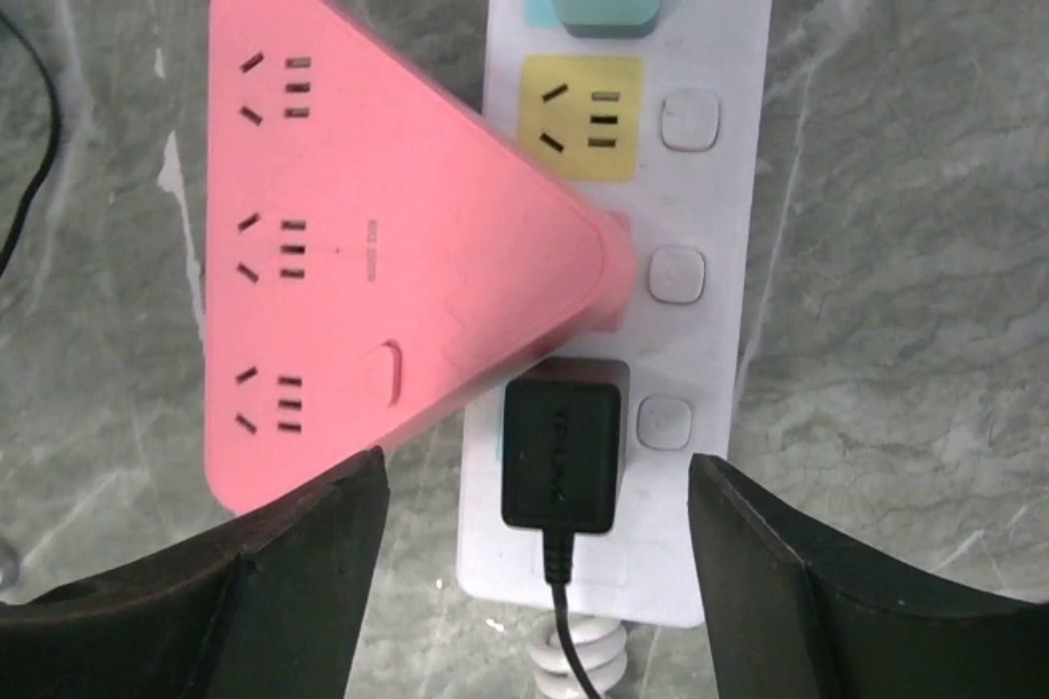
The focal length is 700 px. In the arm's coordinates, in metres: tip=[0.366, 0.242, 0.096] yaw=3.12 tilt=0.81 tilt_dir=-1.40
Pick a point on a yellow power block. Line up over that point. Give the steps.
Yellow power block: at (578, 88)
Going straight down, the gripper lands at: (543, 464)
Gap right in the image ≈ -0.001 m
Gap up in the image ≈ 0.097 m
Image right, in the arm's axes = (cos(yaw), sin(yaw)) = (cos(3.12), sin(3.12)) = (-1.000, 0.022)
Image up, in the arm's axes = (-sin(yaw), cos(yaw)) = (-0.022, -1.000)
Move = gap right · image right + gap up · image up = -0.001 · (-1.000, 0.022) + 0.097 · (-0.022, -1.000) = (-0.001, -0.097) m
Goal = tip + move = (0.366, 0.242) + (-0.001, -0.097) = (0.365, 0.145) m
Length of the move = √((-0.001)² + (-0.097)²) = 0.097 m
Lined up before moving (within 0.02 m)? 0.097 ≥ 0.02, so no
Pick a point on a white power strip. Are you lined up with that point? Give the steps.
White power strip: at (680, 188)
Going straight down, the gripper lands at: (543, 464)
Gap right in the image ≈ 0.028 m
Gap up in the image ≈ 0.069 m
Image right, in the arm's axes = (cos(yaw), sin(yaw)) = (cos(3.12), sin(3.12)) = (-1.000, 0.022)
Image up, in the arm's axes = (-sin(yaw), cos(yaw)) = (-0.022, -1.000)
Move = gap right · image right + gap up · image up = 0.028 · (-1.000, 0.022) + 0.069 · (-0.022, -1.000) = (-0.030, -0.068) m
Goal = tip + move = (0.366, 0.242) + (-0.030, -0.068) = (0.336, 0.174) m
Length of the move = √((-0.030)² + (-0.068)²) = 0.074 m
Lined up (within 0.02 m)? 0.074 ≥ 0.02, so no
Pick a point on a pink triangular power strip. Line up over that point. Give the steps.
Pink triangular power strip: at (417, 263)
Going straight down, the gripper lands at: (543, 464)
Gap right in the image ≈ -0.037 m
Gap up in the image ≈ 0.046 m
Image right, in the arm's axes = (cos(yaw), sin(yaw)) = (cos(3.12), sin(3.12)) = (-1.000, 0.022)
Image up, in the arm's axes = (-sin(yaw), cos(yaw)) = (-0.022, -1.000)
Move = gap right · image right + gap up · image up = -0.037 · (-1.000, 0.022) + 0.046 · (-0.022, -1.000) = (0.036, -0.047) m
Goal = tip + move = (0.366, 0.242) + (0.036, -0.047) = (0.402, 0.195) m
Length of the move = √(0.036² + (-0.047)²) = 0.059 m
Lined up before moving (within 0.02 m)? 0.059 ≥ 0.02, so no
